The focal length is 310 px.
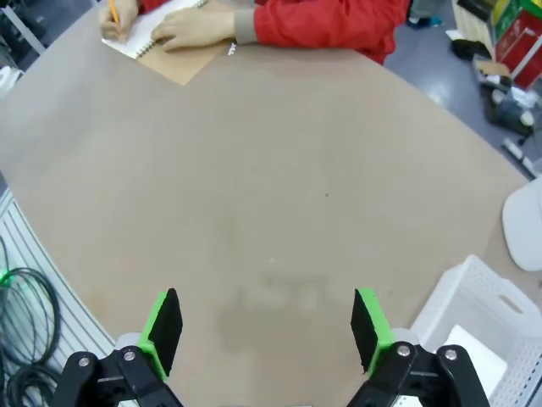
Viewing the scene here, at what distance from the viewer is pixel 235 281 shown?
0.383m

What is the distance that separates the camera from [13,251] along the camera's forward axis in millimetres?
557

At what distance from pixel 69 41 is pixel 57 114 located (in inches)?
9.49

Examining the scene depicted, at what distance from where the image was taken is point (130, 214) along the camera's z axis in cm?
41.5

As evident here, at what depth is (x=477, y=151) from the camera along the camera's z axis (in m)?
0.414

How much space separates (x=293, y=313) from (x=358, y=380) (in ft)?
0.407

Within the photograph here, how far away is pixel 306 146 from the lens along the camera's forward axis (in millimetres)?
428

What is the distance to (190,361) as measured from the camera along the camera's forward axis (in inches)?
14.05

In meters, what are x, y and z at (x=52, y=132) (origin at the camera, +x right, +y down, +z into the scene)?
(-0.414, -0.149, 0.470)

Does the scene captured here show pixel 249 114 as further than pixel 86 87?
No

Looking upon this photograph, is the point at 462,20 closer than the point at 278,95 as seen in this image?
No

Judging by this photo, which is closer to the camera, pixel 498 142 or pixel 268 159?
pixel 268 159

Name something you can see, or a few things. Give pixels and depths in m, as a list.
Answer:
- basket (474, 292): 0.345 m

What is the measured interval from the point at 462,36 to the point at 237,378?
2322 mm

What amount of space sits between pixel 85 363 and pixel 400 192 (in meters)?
0.411

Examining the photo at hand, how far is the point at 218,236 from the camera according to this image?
0.400m

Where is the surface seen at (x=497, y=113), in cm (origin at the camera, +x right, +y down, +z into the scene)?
(129.9, -56.0, 135.7)

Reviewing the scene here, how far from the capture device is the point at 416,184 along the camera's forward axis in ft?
1.327
